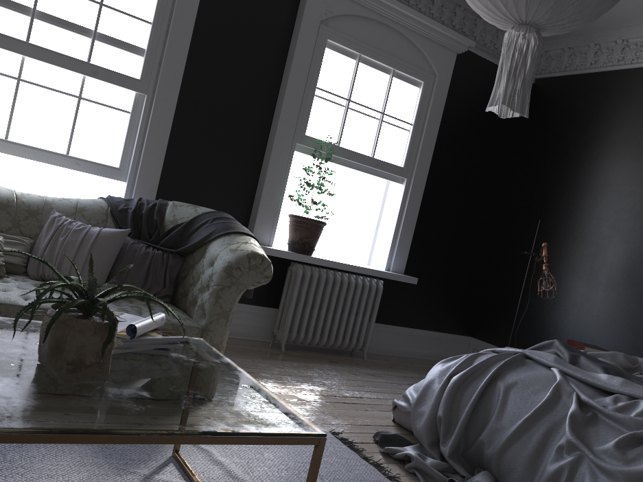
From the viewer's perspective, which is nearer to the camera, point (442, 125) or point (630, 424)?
point (630, 424)

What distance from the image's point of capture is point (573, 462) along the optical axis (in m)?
2.93

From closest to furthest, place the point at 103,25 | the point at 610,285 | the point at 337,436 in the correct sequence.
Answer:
the point at 337,436 < the point at 103,25 < the point at 610,285

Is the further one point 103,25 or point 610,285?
point 610,285

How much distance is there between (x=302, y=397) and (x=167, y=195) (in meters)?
2.13

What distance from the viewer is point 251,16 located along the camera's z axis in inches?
212

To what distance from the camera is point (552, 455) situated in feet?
9.97

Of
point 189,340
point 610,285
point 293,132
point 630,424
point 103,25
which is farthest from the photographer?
point 610,285

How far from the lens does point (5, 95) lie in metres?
4.48

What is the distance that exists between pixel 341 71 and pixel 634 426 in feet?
13.4

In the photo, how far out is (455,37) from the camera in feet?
20.6

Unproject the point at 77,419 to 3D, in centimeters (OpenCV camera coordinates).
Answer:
(-62, 45, 153)

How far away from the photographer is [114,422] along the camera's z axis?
1565 millimetres

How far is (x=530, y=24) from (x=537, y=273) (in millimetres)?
4559

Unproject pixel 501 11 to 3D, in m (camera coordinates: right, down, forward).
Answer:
(0.78, -0.99, 2.64)

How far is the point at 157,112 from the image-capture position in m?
4.94

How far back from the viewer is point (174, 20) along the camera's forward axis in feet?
16.1

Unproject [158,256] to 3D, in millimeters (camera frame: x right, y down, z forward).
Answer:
(-1108, 106, 4150)

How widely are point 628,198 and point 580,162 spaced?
0.72m

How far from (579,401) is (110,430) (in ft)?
8.39

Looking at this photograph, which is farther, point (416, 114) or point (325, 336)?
point (416, 114)

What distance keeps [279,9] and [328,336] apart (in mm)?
3056

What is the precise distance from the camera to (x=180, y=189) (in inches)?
207
